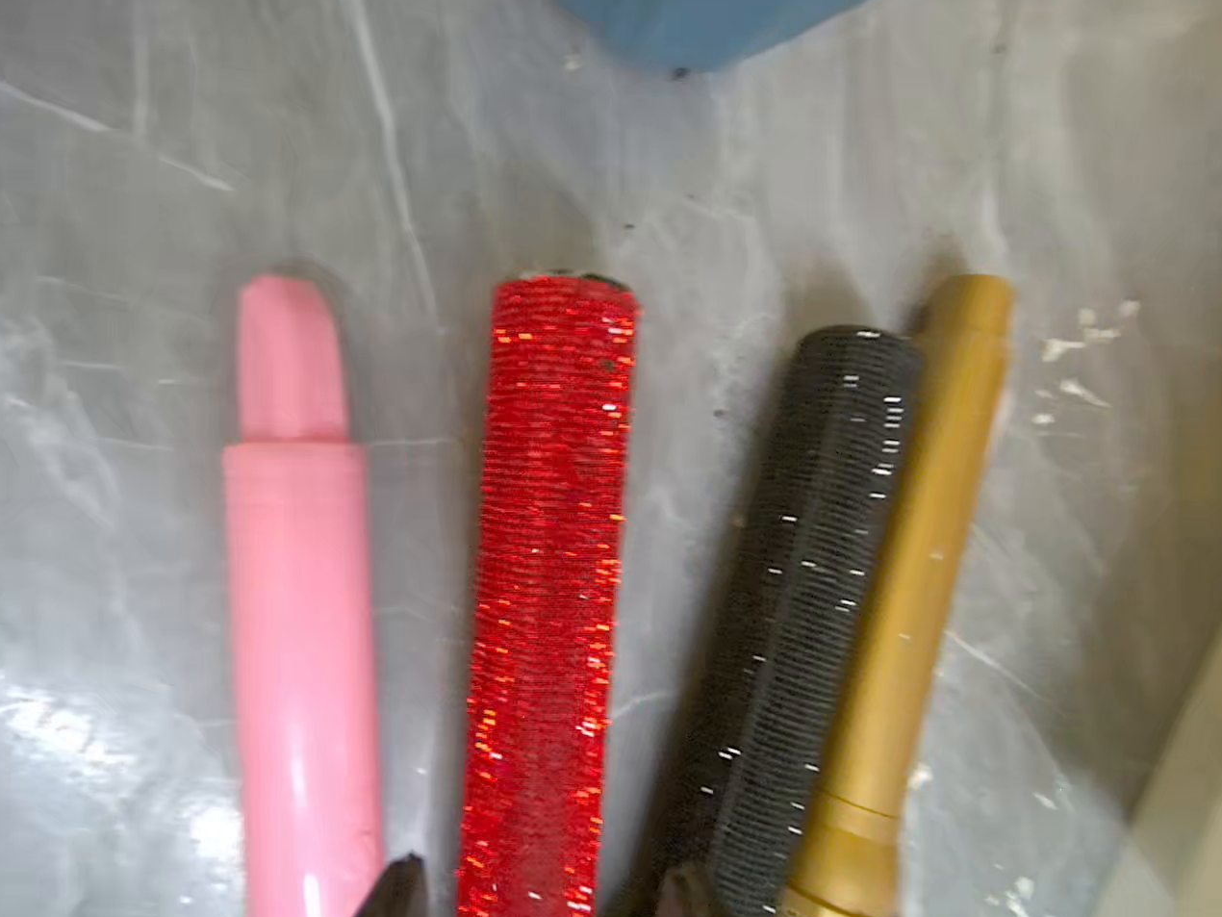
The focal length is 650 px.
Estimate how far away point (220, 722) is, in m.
0.169
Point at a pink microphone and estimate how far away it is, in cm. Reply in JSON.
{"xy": [293, 466], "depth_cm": 14.4}
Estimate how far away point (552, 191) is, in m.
0.186
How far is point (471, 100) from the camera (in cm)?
17.5
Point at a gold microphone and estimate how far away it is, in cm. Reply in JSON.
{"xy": [839, 906], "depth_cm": 19.8}
